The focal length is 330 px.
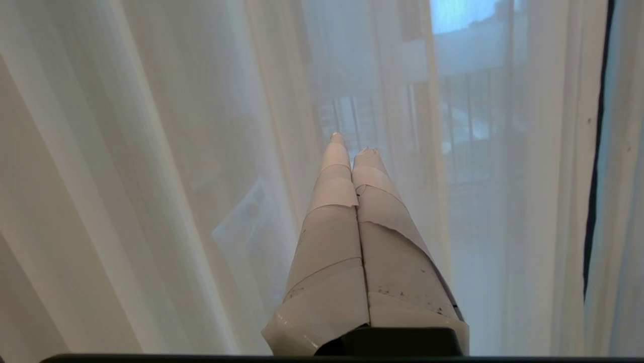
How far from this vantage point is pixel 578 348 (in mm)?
540

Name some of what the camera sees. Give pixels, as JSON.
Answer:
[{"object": "sheer curtain", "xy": [202, 152]}]
